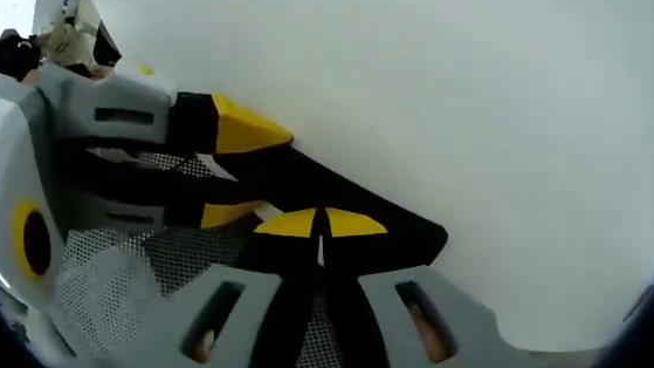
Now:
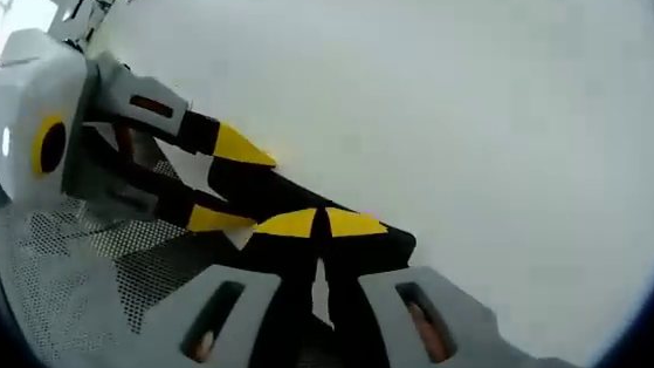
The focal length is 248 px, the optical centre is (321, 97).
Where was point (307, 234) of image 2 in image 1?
on the gripper
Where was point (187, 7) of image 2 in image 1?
out of view
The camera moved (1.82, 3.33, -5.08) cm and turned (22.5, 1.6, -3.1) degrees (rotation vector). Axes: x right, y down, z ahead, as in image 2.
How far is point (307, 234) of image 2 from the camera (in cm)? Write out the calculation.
Same point in image 1: it moves with the camera, so can't triangulate
Depth by eye ≈ 8.2 cm
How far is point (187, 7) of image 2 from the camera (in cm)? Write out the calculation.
Same point in image 1: out of view, so can't triangulate
Depth by eye ≈ 28.4 cm
